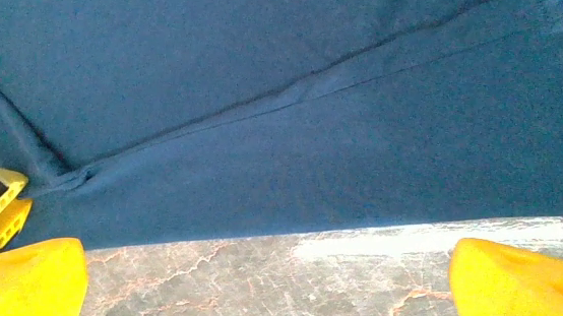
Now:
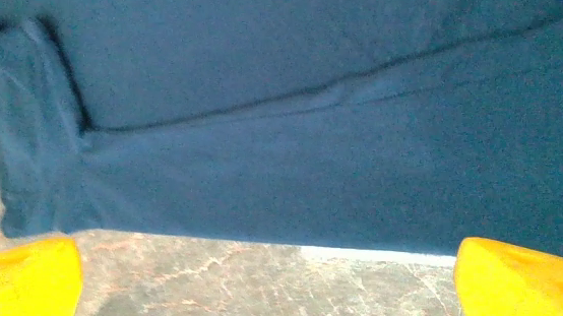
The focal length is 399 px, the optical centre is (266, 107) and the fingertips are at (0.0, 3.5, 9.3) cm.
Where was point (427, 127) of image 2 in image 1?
[377, 113]
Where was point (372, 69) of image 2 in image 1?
[325, 67]
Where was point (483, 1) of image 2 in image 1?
out of view
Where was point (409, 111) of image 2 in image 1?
[360, 100]
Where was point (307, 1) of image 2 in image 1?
[263, 10]
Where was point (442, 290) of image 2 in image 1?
[405, 258]
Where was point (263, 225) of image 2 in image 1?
[247, 220]
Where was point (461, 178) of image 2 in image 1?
[410, 155]
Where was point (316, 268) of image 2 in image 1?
[295, 254]
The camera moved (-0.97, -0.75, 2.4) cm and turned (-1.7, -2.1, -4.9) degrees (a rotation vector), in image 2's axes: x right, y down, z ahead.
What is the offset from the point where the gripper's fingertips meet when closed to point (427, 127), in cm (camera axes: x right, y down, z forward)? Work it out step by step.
In image 1: (377, 113)
Lens distortion: small
Corrected for the turn = (377, 113) rotated by (1.7, 2.1, 4.9) degrees = (392, 111)
Shift in x = 392 − 427 = -35 px
Pixels from centre = 392 − 266 = 126 px
Depth = (focal length × move right − pixels from centre × move ahead) ÷ shift = (399 × (-0.97) − 126 × 2.4) ÷ (-35) = (-387.03 − 302.4) ÷ (-35) = -689.43 ÷ (-35) = 19.7 cm
Right of the camera = (x − centre x) × depth ÷ focal length = (427 − 266) × 19.7 ÷ 399 = 7.9 cm
Down from the camera = (y − centre y) × depth ÷ focal length = (127 − 107) × 19.7 ÷ 399 = 1.0 cm
From the fingertips = (right, down, depth) − fingertips = (7.9, 1.0, 19.7) − (0.0, 3.5, 9.3) = (7.9, -2.5, 10.4) cm
If I closed now, would that point be between the fingertips? no
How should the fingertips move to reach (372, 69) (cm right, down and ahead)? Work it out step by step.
In image 1: (325, 67)
Lens distortion: small
Corrected for the turn = (325, 67) rotated by (1.7, 2.1, 4.9) degrees = (344, 61)
Shift in x = 344 − 372 = -28 px
Pixels from centre = 344 − 266 = 78 px
Depth = (focal length × move right − pixels from centre × move ahead) ÷ shift = (399 × (-0.97) − 78 × 2.4) ÷ (-28) = (-387.03 − 187.2) ÷ (-28) = -574.23 ÷ (-28) = 20.5 cm
Right of the camera = (x − centre x) × depth ÷ focal length = (372 − 266) × 20.5 ÷ 399 = 5.4 cm
Down from the camera = (y − centre y) × depth ÷ focal length = (69 − 107) × 20.5 ÷ 399 = -2.0 cm
From the fingertips = (right, down, depth) − fingertips = (5.4, -2.0, 20.5) − (0.0, 3.5, 9.3) = (5.4, -5.5, 11.2) cm
If I closed now, would that point be between the fingertips? no
